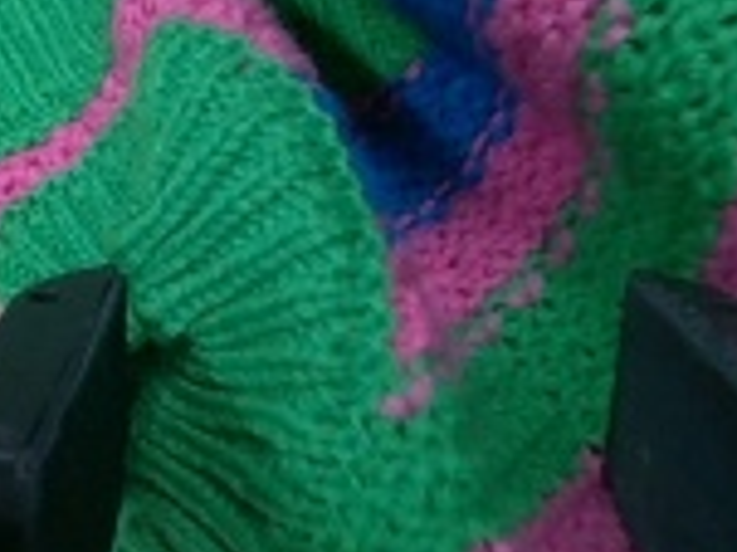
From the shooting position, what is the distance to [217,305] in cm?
8.9

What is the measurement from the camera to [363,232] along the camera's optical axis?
0.283ft

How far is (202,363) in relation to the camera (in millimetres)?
89

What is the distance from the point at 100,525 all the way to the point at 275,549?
14mm

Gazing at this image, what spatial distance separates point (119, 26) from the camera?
10.7 centimetres

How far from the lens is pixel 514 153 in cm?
9.9

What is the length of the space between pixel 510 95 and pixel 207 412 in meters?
0.04

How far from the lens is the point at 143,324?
9.4cm

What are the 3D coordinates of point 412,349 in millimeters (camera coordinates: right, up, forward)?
(3, -6, 84)

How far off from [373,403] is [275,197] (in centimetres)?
1.9

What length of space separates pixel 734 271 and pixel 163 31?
2.15 inches

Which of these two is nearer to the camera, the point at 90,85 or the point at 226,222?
the point at 226,222

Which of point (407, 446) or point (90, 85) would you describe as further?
point (90, 85)

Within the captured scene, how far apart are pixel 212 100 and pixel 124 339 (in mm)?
22

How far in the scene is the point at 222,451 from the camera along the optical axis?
0.09m

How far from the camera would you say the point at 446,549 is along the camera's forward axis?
0.08 meters

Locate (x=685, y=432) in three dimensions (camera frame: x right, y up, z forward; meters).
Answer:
(0.024, -0.012, 0.083)

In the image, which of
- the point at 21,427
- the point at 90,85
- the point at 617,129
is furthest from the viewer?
the point at 90,85

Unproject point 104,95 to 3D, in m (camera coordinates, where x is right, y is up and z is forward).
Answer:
(-0.027, 0.019, 0.107)

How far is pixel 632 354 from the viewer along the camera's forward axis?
9.0cm

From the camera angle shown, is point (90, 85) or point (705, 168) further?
point (90, 85)

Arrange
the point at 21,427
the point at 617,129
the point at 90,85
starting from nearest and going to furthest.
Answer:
the point at 21,427 → the point at 617,129 → the point at 90,85
